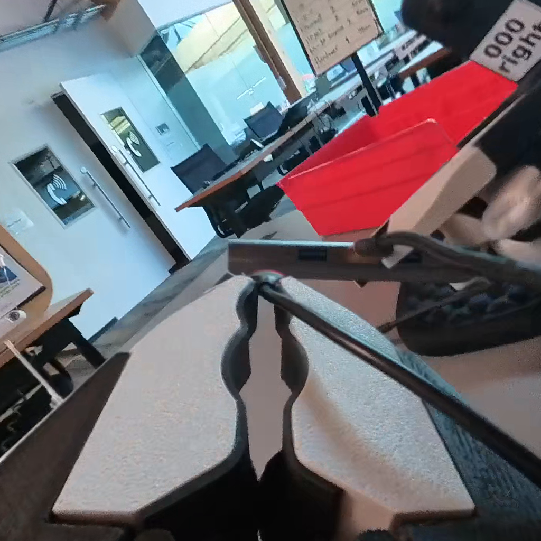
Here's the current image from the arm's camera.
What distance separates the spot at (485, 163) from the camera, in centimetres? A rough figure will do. It's 17 cm away.
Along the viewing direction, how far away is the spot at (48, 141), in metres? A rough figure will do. The depth is 4.89 m.
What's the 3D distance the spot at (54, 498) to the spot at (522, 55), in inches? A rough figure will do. 11 in or so.
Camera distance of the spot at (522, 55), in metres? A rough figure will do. Looks like 0.24 m.
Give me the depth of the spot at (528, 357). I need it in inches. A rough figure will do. I'd estimate 9 in.
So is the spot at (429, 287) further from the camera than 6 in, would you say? yes
